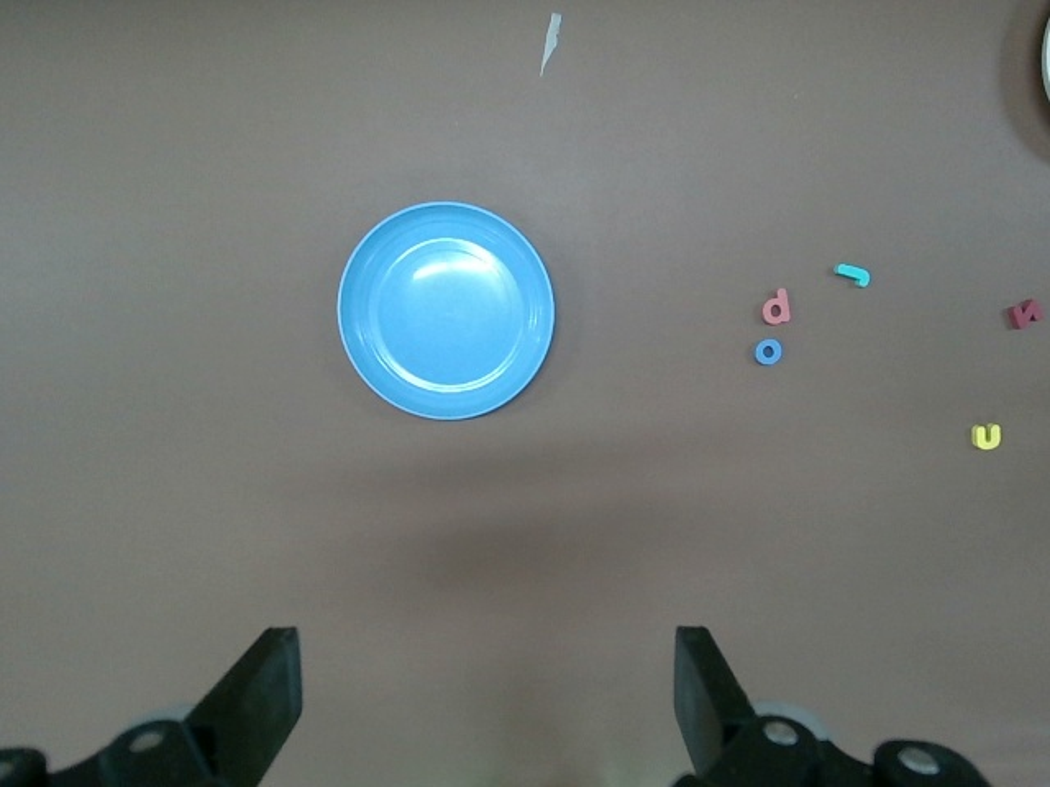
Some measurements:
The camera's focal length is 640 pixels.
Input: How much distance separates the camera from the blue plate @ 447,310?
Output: Depth: 59.9cm.
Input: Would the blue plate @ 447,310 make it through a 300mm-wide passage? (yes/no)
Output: Yes.
